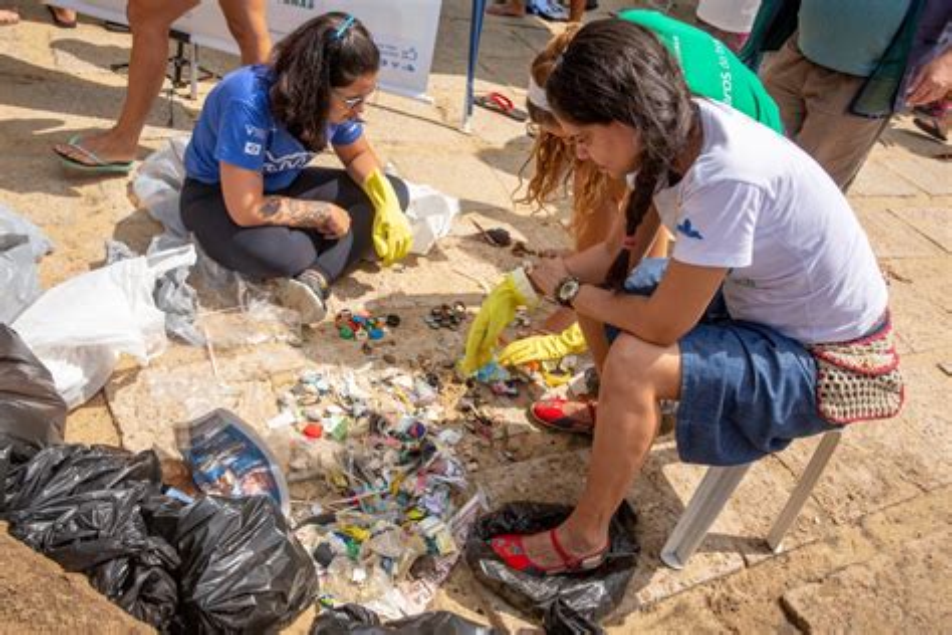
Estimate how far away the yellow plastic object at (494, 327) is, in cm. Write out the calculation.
Endpoints: (527, 276), (459, 371)
Real size ≈ 39.2 cm
Apparent size = sqrt((527 - 459)^2 + (371 - 276)^2) = 117 px
Focal length ≈ 790 px
Distance = focal length * real size / apparent size = 790 * 39.2 / 117 = 264.7 cm
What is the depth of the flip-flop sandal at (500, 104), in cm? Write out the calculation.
Endpoints: (473, 97), (527, 116)
Real size ≈ 36.9 cm
Apparent size = sqrt((527 - 473)^2 + (116 - 97)^2) = 57 px
Distance = focal length * real size / apparent size = 790 * 36.9 / 57 = 511.4 cm
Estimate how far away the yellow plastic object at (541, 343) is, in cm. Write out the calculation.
Endpoints: (497, 361), (583, 336)
Real size ≈ 33.6 cm
Apparent size = sqrt((583 - 497)^2 + (361 - 336)^2) = 90 px
Distance = focal length * real size / apparent size = 790 * 33.6 / 90 = 294.9 cm
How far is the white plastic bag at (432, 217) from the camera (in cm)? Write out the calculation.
Endpoints: (425, 184), (425, 255)
Real size ≈ 31.6 cm
Apparent size = 255 - 184 = 71 px
Distance = focal length * real size / apparent size = 790 * 31.6 / 71 = 351.6 cm
